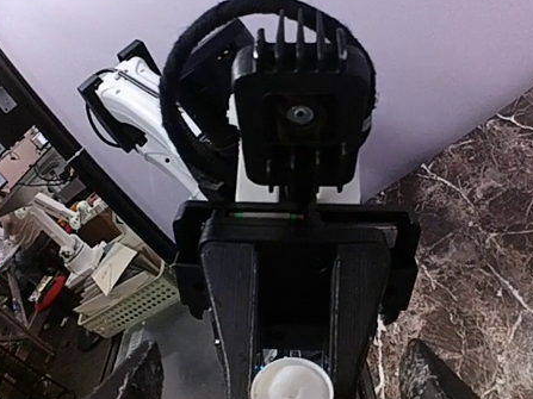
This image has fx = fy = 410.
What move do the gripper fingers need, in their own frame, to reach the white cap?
0.3 centimeters to the right, 0.7 centimeters down, 0.5 centimeters back
